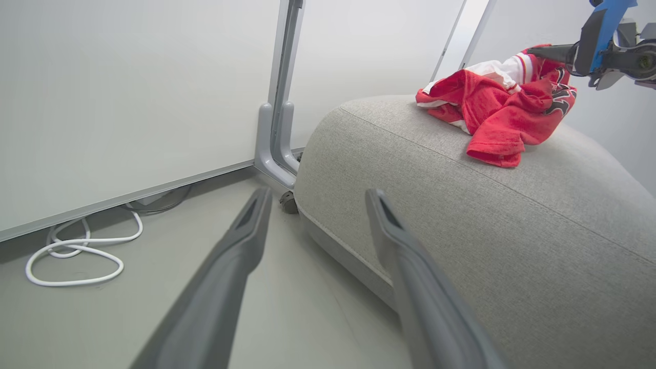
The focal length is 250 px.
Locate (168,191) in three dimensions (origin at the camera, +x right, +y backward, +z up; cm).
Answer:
(-39.5, -61.6, -4.0)

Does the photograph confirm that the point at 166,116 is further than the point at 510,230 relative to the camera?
Yes

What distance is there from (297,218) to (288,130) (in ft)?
0.87

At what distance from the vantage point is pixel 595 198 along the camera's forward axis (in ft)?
0.91

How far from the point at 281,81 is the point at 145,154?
35.7 centimetres

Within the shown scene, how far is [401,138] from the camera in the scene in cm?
36.5

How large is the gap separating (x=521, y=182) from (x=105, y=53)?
1.972 feet

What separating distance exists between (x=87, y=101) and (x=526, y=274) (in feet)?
2.12

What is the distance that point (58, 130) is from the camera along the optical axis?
0.36 m

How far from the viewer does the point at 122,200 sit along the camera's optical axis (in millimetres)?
490

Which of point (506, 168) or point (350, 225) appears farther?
point (350, 225)

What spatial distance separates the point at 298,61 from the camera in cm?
66.1

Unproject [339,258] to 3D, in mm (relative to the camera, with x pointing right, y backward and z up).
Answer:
(23, -496, -163)

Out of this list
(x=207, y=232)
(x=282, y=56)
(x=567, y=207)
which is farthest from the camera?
(x=282, y=56)

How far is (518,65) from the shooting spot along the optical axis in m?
0.36

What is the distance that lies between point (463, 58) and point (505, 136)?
120.0 cm

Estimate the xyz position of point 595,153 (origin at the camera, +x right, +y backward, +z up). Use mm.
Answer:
(473, -422, 40)

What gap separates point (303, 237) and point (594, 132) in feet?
4.44

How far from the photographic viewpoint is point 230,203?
65.5 cm

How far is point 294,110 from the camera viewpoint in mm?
748

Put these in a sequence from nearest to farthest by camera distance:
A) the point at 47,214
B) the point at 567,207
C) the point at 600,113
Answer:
the point at 567,207
the point at 47,214
the point at 600,113

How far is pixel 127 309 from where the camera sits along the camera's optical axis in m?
0.39

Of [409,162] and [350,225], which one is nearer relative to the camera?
[409,162]
